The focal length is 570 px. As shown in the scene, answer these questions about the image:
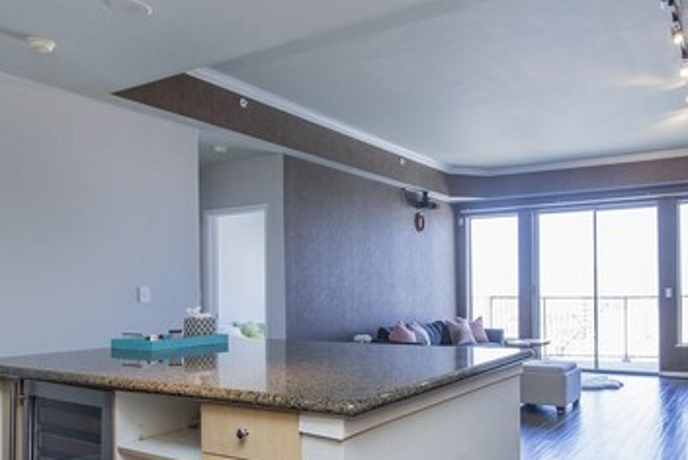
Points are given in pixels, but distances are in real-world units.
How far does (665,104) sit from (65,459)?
5.20m

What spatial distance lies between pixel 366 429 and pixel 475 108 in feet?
14.3

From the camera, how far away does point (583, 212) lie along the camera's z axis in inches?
299

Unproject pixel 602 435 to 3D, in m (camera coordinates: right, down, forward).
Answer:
(2.03, 1.61, 4.12)

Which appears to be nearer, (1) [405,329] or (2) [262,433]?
(2) [262,433]

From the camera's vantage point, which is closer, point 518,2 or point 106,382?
point 106,382

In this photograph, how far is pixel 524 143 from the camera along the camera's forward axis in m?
6.56

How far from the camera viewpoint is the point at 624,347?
7.73 metres

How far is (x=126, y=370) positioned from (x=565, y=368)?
4.12 m

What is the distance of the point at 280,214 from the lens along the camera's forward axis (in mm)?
5686

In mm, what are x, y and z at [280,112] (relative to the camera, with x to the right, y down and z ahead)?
(-523, -1025, 5389)

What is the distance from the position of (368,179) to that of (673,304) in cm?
419

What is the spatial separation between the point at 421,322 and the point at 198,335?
5354mm

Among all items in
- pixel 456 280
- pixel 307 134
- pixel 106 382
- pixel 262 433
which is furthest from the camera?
pixel 456 280

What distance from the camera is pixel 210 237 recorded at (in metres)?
6.50

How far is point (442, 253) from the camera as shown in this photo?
325 inches

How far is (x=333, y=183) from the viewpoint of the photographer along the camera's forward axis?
632 centimetres

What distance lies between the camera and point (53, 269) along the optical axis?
13.6 feet

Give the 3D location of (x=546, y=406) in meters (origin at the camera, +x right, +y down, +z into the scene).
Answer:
(1.94, 1.69, 5.15)

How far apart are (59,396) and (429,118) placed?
4.33 meters

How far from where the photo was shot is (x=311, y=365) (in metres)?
2.09

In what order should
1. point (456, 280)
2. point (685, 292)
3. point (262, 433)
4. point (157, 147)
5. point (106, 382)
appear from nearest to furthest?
point (262, 433)
point (106, 382)
point (157, 147)
point (685, 292)
point (456, 280)

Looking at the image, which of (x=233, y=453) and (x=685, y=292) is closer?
(x=233, y=453)
